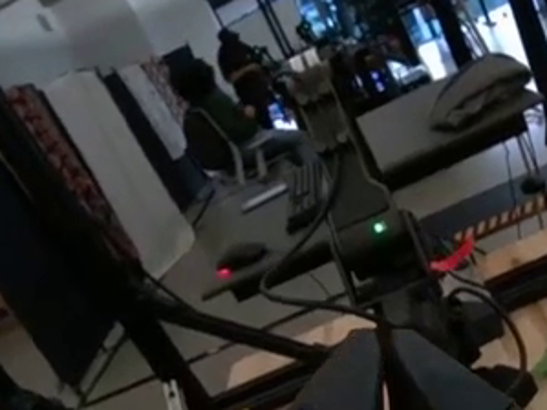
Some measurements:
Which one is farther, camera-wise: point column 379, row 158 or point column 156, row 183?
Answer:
point column 156, row 183
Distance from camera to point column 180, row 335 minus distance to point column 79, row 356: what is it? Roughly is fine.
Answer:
-2609 millimeters
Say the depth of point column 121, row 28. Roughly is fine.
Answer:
5455 millimeters
